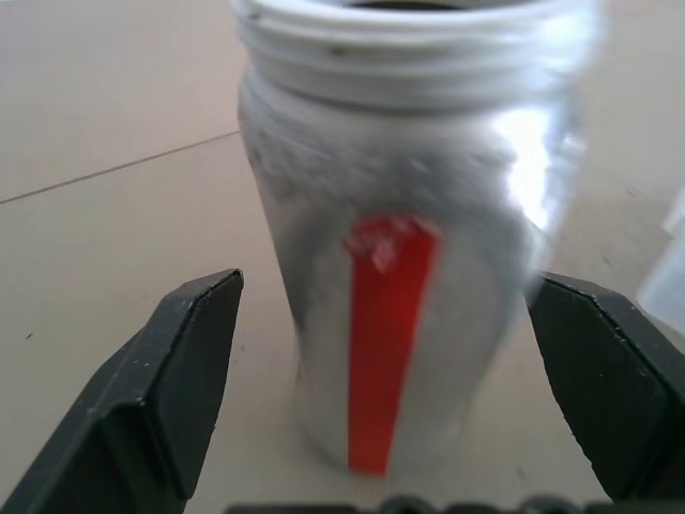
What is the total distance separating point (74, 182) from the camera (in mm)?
217

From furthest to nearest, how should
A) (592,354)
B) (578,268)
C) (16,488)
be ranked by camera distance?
(578,268) > (592,354) > (16,488)

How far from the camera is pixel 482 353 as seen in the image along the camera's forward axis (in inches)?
3.21

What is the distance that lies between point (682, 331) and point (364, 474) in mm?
113

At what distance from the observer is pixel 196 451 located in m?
0.07

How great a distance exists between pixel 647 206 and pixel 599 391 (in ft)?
0.51

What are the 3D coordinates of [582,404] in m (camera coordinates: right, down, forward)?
(0.044, 0.027, 0.076)

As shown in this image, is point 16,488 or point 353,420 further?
point 353,420

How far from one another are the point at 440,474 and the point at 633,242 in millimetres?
131

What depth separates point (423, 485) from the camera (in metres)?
0.10

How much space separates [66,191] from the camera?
0.21m

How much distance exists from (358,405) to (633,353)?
0.05 meters

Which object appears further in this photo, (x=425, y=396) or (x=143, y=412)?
(x=425, y=396)

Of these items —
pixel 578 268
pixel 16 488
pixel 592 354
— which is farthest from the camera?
pixel 578 268

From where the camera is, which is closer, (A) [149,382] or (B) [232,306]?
(A) [149,382]

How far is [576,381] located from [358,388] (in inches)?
1.63

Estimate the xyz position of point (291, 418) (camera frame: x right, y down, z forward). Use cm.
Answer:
(-1.3, 4.1, 10.8)

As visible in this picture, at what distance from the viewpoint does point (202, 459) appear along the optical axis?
0.07m

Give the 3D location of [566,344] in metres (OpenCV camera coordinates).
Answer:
(0.044, 0.017, 0.082)

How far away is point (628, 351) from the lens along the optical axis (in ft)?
0.22

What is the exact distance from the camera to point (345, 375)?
7.9cm

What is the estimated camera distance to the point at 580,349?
0.08 meters
